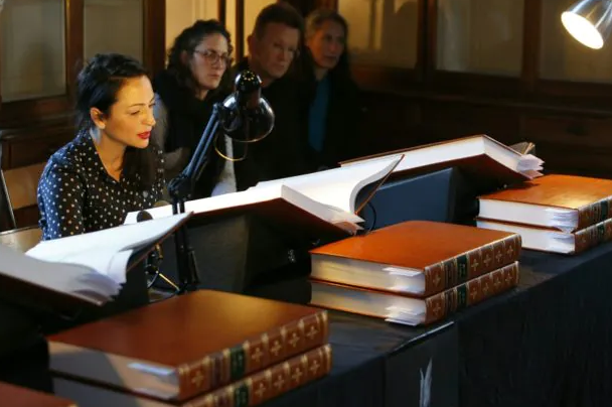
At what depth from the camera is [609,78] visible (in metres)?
8.68

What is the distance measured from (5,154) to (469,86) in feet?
9.24

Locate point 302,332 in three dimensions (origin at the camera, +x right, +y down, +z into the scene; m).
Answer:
(0.00, 0.18, 2.76)

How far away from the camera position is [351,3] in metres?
9.94

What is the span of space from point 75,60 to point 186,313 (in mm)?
5001

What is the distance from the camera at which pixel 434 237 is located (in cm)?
368

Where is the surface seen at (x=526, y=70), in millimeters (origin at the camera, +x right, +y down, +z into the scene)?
(986, -595, 8970)

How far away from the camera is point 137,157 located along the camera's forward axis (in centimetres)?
473

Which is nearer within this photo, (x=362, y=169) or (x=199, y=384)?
(x=199, y=384)

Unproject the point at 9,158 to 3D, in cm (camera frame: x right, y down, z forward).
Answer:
(-106, -16, 721)

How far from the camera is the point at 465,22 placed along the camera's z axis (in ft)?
30.8

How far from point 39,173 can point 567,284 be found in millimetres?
3318

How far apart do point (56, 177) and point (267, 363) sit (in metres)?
1.97

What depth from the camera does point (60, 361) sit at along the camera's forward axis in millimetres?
2610

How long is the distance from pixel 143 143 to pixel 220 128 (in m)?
1.18

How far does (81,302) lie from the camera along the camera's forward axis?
268 centimetres

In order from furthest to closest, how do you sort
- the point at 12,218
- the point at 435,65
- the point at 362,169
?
the point at 435,65 → the point at 12,218 → the point at 362,169

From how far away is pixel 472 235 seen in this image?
371 cm

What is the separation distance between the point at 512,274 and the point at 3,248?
54.0 inches

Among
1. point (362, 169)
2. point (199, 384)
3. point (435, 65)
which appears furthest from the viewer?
point (435, 65)

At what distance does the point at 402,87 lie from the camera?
31.6 feet

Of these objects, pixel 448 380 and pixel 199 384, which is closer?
pixel 199 384

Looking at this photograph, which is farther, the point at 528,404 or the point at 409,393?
the point at 528,404
